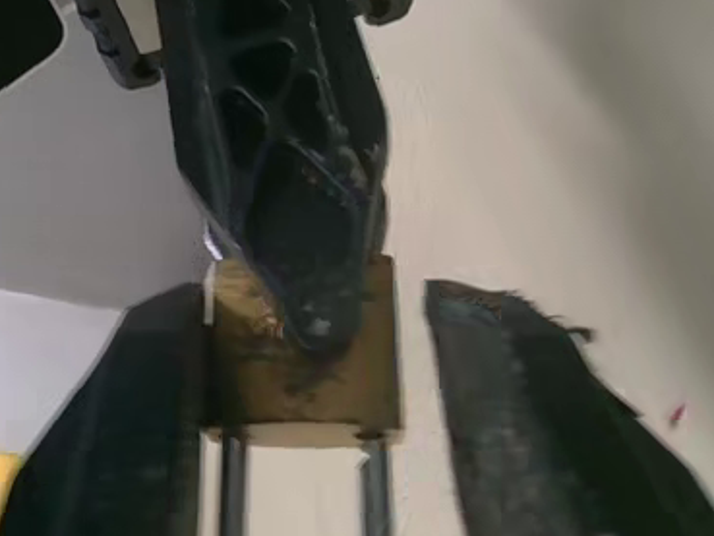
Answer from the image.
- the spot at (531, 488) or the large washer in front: no large washer in view
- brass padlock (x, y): (355, 395)
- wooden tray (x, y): can't see any wooden tray
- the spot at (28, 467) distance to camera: 7cm
